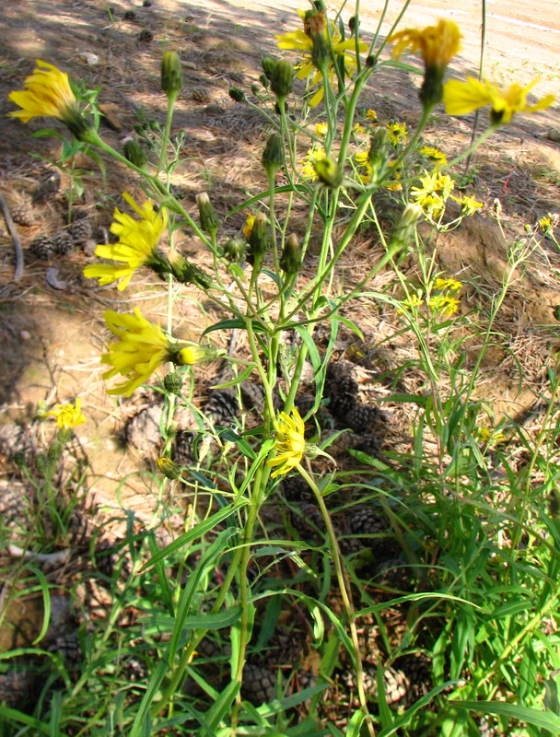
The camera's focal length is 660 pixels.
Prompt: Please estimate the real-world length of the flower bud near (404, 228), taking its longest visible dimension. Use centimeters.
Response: 1.7cm

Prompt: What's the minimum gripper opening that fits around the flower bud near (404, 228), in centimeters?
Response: 0.7cm

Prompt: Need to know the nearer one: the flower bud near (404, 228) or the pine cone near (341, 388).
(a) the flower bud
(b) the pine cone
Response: a

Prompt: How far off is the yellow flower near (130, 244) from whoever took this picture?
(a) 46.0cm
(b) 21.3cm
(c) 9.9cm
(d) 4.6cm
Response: b

